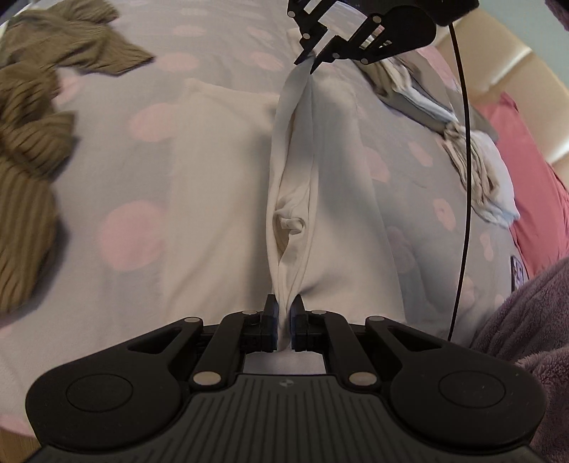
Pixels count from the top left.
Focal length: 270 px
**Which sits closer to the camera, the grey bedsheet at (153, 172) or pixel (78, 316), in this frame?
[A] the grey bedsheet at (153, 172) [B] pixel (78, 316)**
B

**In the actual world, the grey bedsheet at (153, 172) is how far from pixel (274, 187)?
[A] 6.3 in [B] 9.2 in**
A

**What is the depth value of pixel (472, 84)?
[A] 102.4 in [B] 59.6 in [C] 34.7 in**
C

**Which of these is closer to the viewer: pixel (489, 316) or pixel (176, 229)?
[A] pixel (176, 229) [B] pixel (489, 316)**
A

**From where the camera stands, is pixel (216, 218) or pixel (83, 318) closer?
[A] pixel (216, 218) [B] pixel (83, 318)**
B

